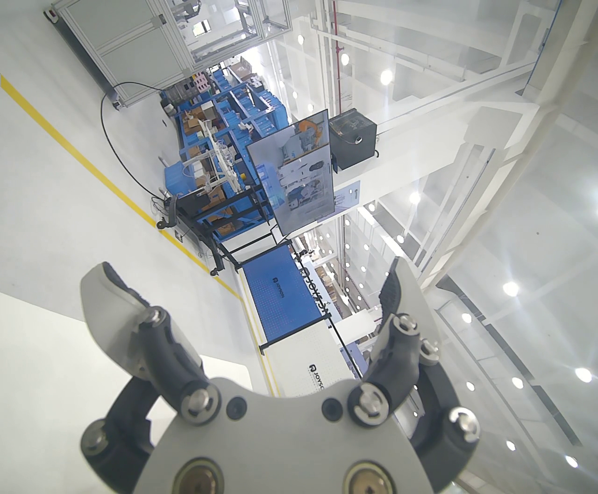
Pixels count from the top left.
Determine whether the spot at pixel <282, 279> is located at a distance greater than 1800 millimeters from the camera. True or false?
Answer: true
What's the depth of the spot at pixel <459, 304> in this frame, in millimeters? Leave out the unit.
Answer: 4623
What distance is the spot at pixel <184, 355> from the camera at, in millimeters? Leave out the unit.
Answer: 71
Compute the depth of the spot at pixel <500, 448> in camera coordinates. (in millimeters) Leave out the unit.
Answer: 4164
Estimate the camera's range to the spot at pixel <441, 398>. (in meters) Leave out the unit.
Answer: 0.068
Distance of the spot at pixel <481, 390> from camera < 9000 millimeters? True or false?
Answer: true
